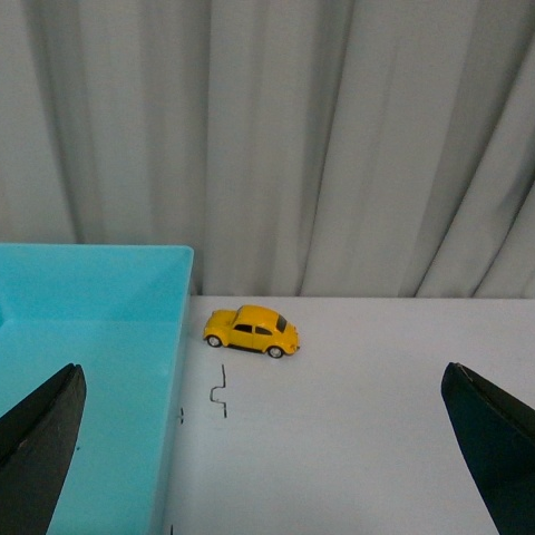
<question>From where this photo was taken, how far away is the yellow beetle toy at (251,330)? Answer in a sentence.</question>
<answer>Its depth is about 475 mm.</answer>
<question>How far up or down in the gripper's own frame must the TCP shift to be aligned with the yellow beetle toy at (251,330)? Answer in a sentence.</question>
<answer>It's 220 mm down.</answer>
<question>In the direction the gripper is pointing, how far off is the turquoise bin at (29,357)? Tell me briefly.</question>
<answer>Around 295 mm to go.</answer>
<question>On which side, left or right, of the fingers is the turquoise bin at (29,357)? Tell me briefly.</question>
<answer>Hmm, left.</answer>
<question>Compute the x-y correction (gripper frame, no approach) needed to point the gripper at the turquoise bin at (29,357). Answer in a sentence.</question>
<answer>You'd move 212 mm left and 250 mm down.</answer>
